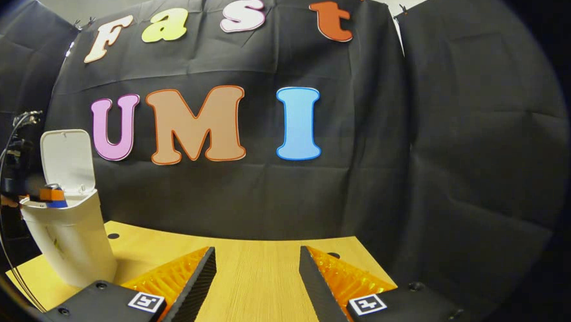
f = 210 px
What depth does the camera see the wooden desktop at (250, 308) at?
Approx. 38.2 cm.
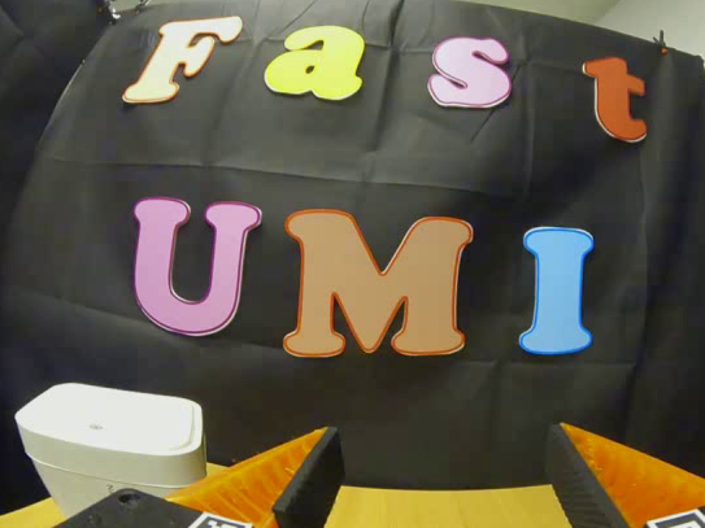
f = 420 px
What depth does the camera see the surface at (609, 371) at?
Approx. 65.7 cm.
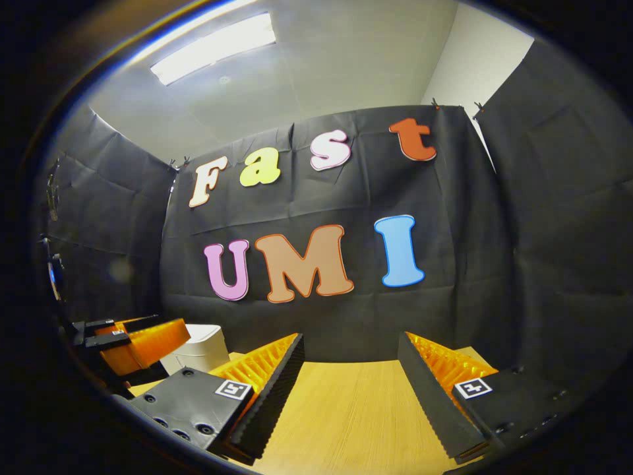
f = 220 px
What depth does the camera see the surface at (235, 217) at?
Approx. 100.6 cm.
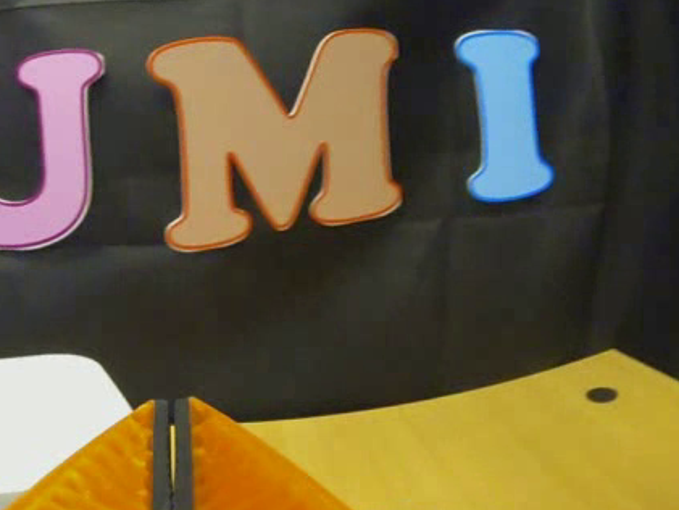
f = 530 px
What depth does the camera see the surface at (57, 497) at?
Approx. 8.9 cm.
